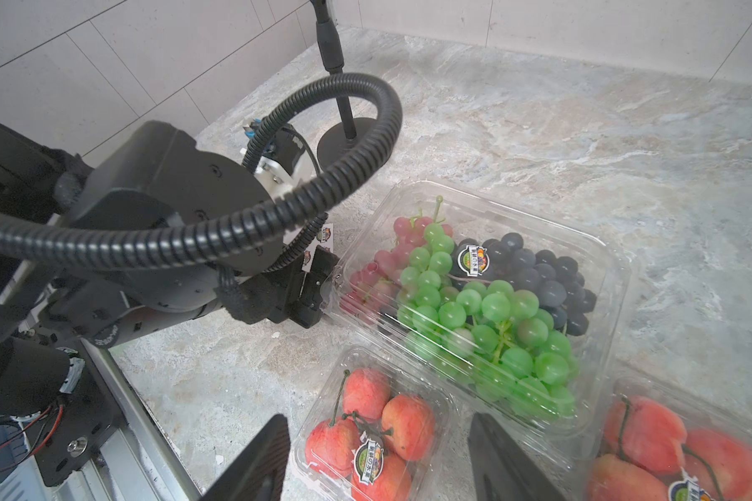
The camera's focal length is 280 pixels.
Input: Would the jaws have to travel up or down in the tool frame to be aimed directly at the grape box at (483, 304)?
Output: down
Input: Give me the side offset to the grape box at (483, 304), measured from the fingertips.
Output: 7.4 cm to the right
